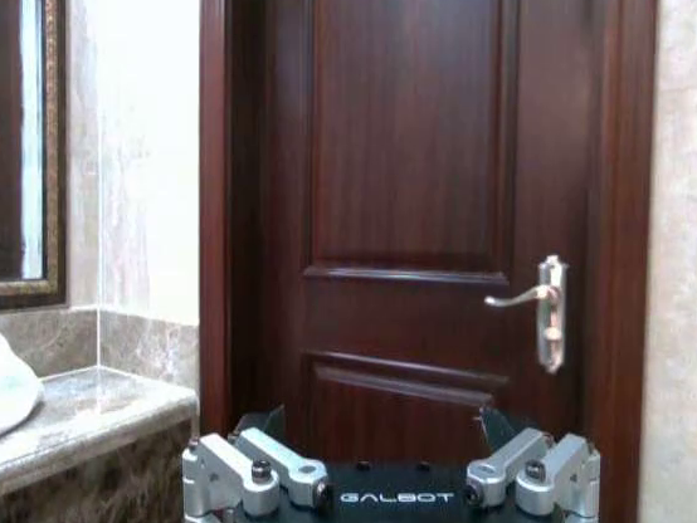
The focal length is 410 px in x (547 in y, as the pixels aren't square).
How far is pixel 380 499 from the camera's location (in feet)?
0.41

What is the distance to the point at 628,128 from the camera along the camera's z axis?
53.2cm

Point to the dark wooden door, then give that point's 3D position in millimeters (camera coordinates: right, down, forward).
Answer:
[410,186], at (122, -108, 792)

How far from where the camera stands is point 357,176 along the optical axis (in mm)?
845

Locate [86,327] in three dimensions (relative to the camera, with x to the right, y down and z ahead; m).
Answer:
(-0.653, 0.124, 1.038)

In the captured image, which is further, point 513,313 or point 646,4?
point 513,313

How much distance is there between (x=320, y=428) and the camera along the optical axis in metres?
0.88

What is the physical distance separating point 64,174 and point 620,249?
1136mm

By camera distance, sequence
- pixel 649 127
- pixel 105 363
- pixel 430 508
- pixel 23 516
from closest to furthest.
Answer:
pixel 430 508, pixel 649 127, pixel 23 516, pixel 105 363

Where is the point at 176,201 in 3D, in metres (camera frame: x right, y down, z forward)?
(-0.391, -0.102, 0.956)

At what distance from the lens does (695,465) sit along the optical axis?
0.51m

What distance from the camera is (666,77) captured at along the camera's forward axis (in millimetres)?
531

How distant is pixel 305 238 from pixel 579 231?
1.746 feet

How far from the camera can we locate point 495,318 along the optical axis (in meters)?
0.71

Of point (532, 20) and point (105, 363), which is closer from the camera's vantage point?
point (532, 20)

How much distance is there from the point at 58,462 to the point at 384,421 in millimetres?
555

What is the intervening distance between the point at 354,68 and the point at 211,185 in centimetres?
34.7

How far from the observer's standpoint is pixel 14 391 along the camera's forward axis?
72.1cm

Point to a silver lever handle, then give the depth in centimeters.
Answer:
(542, 292), 64.7 centimeters
